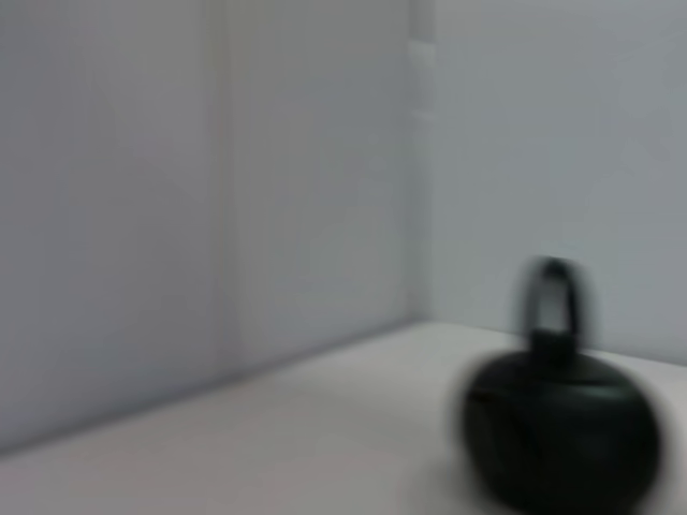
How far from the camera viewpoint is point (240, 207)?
641 millimetres

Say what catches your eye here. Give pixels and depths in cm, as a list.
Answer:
- teapot (558, 435): 37.4 cm

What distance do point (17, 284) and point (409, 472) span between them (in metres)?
0.30

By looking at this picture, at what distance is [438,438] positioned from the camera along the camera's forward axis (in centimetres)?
52.2

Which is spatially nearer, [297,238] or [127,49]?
[127,49]

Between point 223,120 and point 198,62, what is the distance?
57 millimetres

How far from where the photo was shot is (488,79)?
0.88 meters

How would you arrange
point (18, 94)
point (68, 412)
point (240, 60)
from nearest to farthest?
point (18, 94), point (68, 412), point (240, 60)

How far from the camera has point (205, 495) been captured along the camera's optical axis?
41.5 centimetres

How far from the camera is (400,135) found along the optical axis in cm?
89.9

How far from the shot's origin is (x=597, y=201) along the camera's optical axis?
82.5 cm

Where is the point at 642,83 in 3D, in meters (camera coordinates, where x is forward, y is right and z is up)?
(0.783, 0.363, 0.210)

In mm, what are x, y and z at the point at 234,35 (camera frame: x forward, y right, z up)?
(615, -95, 210)

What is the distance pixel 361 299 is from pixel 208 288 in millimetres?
277

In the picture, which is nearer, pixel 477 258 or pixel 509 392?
pixel 509 392

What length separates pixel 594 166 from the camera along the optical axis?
0.82 m

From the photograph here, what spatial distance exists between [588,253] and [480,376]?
19.35 inches

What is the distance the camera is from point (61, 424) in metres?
0.50
